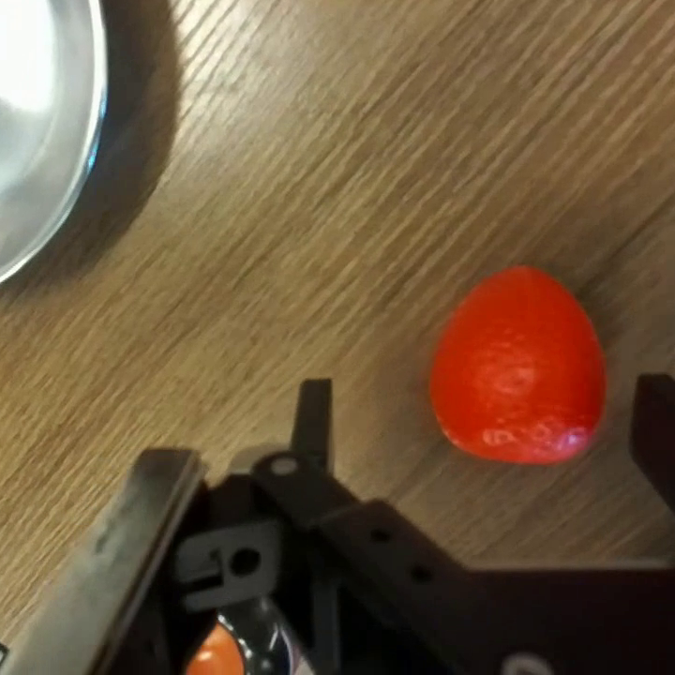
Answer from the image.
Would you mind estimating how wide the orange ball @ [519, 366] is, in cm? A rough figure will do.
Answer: 4 centimeters
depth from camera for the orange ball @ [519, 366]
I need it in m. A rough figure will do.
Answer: 0.16 meters
